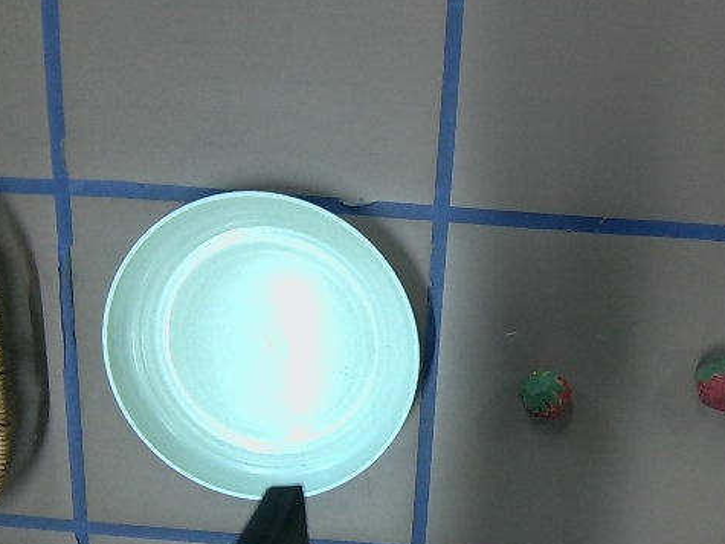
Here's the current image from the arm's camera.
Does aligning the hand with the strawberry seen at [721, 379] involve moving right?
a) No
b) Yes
b
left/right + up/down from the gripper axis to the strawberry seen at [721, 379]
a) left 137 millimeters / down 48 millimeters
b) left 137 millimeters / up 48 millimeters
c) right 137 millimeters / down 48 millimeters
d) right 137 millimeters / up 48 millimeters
c
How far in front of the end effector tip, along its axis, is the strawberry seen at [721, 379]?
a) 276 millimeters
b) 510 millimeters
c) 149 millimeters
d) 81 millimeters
a
